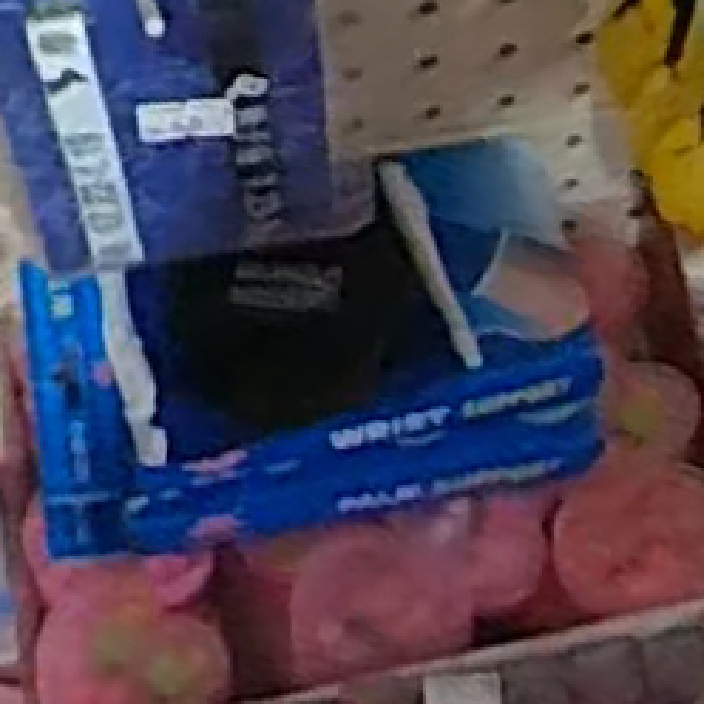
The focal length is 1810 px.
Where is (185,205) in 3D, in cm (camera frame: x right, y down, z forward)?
(-4.0, -3.6, 44.4)

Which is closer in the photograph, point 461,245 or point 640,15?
point 640,15

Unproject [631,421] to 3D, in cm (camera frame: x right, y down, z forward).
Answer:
(9.2, 2.3, 59.4)

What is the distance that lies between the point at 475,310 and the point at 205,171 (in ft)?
0.470

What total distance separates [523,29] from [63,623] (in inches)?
9.10

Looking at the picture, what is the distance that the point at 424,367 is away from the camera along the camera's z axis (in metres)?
0.545

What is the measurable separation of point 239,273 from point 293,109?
0.389 ft

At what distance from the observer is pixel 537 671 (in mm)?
531

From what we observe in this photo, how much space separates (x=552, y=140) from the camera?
59.9 cm

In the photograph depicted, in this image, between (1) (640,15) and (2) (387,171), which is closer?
(1) (640,15)

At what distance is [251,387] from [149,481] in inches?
1.60

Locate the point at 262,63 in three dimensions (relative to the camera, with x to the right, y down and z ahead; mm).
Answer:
(-20, -65, 409)

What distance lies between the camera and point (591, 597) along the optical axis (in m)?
0.573

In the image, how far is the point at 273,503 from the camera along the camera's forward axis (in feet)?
1.836

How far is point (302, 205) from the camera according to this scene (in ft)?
1.485

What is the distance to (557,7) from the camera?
21.47 inches

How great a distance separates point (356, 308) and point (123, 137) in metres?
0.132

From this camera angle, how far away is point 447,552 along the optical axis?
57.9 centimetres

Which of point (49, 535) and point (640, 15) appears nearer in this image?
point (640, 15)

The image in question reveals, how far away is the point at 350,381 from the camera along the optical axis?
54.6 cm

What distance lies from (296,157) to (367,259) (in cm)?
10.2
